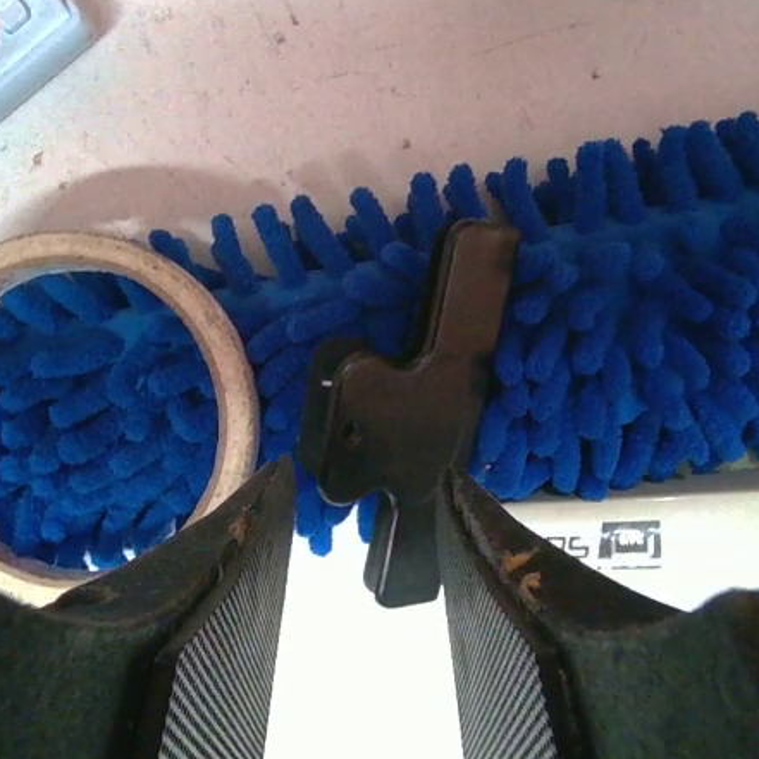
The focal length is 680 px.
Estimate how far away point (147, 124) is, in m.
0.19
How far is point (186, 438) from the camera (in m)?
0.17
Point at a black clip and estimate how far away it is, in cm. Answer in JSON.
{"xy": [388, 425], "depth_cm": 15.9}
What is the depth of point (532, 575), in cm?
8.6
